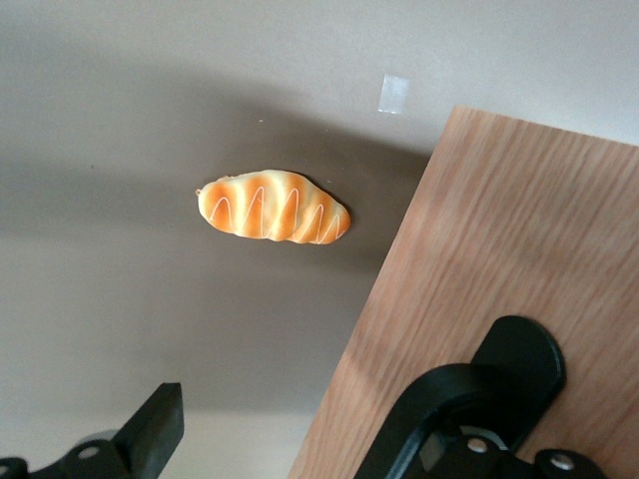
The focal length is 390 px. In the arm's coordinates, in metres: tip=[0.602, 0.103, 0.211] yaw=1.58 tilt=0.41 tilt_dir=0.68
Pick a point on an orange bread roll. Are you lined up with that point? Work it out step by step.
Orange bread roll: at (276, 205)
Going straight down, the gripper lands at: (248, 213)
Gap right in the picture ≈ 0.023 m
Gap up in the picture ≈ 0.005 m
Picture right, in the arm's axes = (cos(yaw), sin(yaw)) = (cos(1.58), sin(1.58)) = (-0.009, 1.000)
Picture up, in the arm's axes = (-sin(yaw), cos(yaw)) = (-1.000, -0.009)
Move = gap right × picture right + gap up × picture up = 0.023 × (-0.009, 1.000) + 0.005 × (-1.000, -0.009) = (-0.005, 0.023) m
New position = tip + move = (0.602, 0.103) + (-0.005, 0.023) = (0.597, 0.126) m
Length of the move = √((-0.005)² + 0.023²) = 0.024 m
Lined up (within 0.02 m)? 0.024 ≥ 0.02, so no
